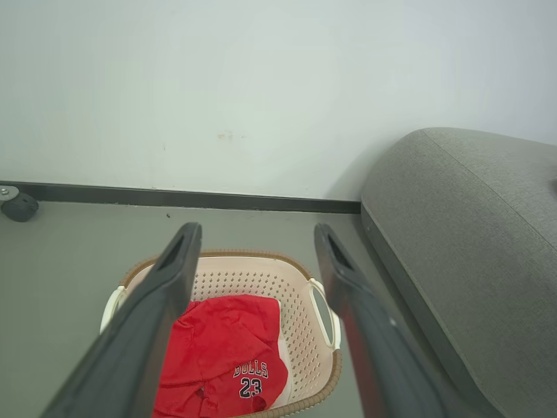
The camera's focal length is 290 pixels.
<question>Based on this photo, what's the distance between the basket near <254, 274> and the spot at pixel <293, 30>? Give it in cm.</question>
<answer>about 42.9 centimeters</answer>
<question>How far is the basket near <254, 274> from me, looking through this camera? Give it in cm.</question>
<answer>about 48.3 centimeters</answer>
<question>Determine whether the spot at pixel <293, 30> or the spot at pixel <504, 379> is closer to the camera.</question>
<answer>the spot at pixel <504, 379></answer>
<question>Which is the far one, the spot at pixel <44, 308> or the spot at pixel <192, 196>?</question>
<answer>the spot at pixel <192, 196></answer>
